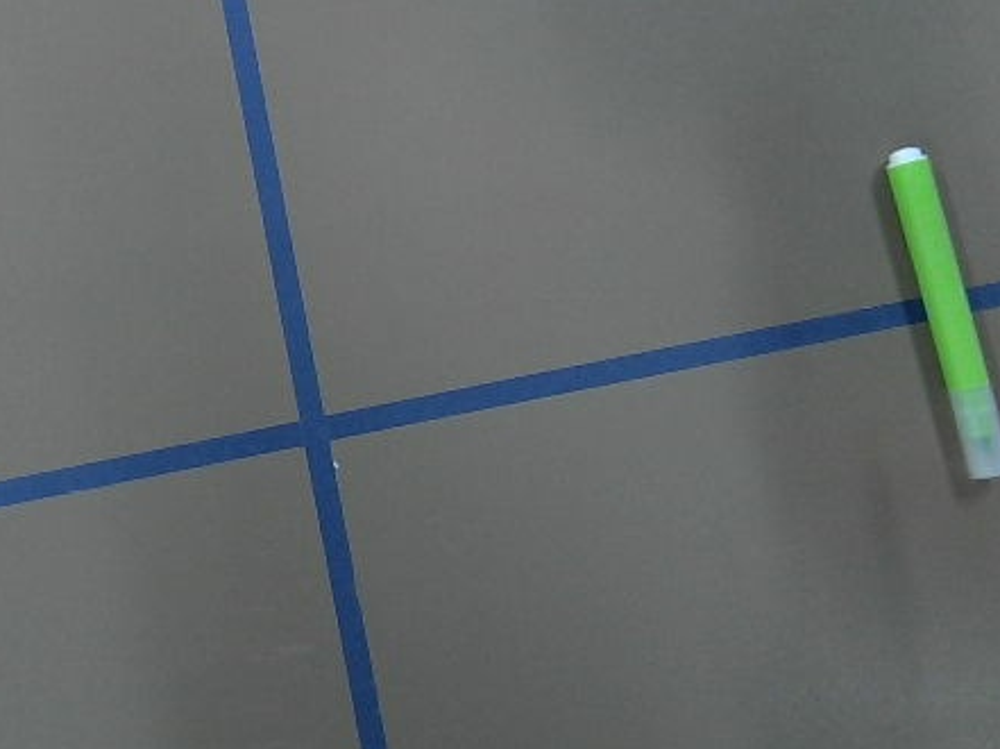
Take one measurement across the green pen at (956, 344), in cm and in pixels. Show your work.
True size ≈ 13.5 cm
Opposite edges: (903, 147), (993, 478)
Size in pixels = √((993 - 903)² + (478 - 147)²) = 343 px
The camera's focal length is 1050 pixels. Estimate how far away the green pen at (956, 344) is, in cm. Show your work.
Depth = focal length × true size / size in pixels = 1050 × 13.5 / 343 = 41.3 cm
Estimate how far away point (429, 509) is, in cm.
41.7
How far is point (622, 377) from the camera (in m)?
0.423
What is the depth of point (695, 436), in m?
0.421
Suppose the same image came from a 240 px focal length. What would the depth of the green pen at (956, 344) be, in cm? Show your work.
Depth = focal length × true size / size in pixels = 240 × 13.5 / 343 = 9.4 cm
